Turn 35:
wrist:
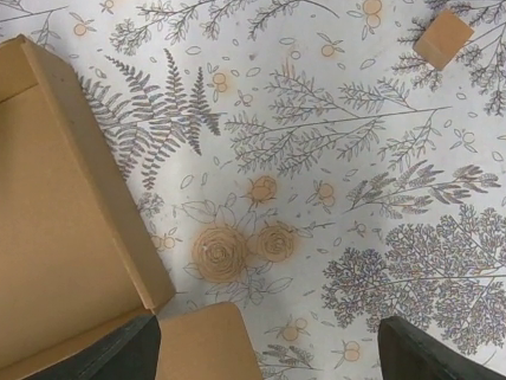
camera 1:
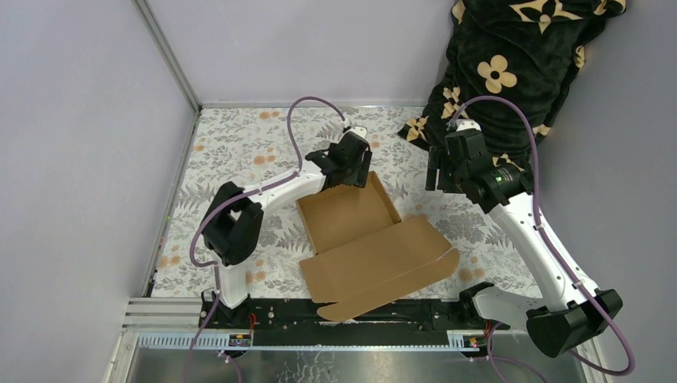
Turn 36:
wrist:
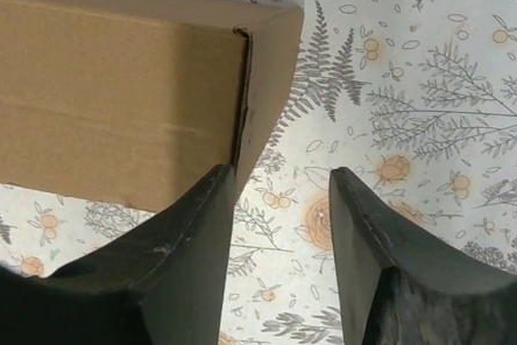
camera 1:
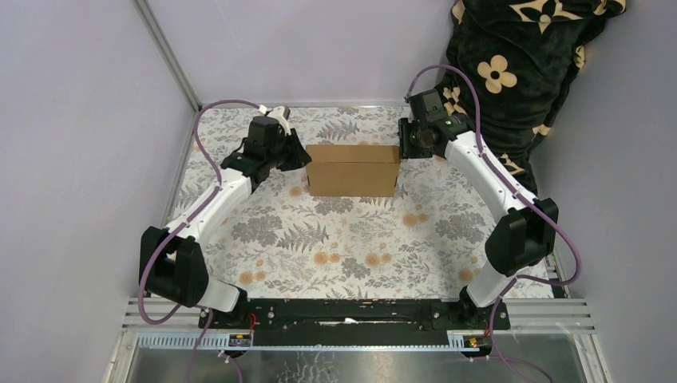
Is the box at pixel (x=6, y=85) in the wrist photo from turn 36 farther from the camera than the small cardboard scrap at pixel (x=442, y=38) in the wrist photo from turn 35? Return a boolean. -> false
